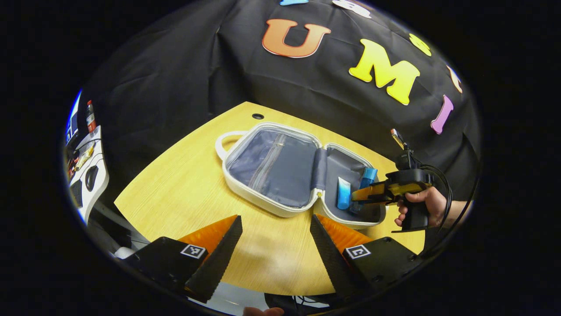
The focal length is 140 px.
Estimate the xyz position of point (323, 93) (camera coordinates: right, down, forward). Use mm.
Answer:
(195, -337, 531)

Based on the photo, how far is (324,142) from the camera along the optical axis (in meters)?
0.544

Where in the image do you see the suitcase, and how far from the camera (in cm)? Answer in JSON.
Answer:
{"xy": [280, 169], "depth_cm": 31.3}

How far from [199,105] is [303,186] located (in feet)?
2.183

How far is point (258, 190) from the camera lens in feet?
0.852

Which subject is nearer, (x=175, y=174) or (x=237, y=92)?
(x=175, y=174)

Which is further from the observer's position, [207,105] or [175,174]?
[207,105]

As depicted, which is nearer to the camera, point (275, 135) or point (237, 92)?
point (275, 135)

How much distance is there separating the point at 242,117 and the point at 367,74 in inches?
23.16

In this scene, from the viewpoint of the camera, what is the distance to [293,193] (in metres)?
0.273

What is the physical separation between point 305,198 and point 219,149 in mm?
225

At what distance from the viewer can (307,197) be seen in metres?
0.273

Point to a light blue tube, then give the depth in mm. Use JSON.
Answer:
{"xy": [343, 193], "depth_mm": 329}

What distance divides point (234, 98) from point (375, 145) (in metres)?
0.795

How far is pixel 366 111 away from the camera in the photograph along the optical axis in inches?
20.47

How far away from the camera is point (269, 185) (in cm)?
27.5

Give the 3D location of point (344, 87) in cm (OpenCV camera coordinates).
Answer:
(28.3, -36.0, 48.3)

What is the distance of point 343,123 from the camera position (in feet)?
1.956

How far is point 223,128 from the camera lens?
0.432 m
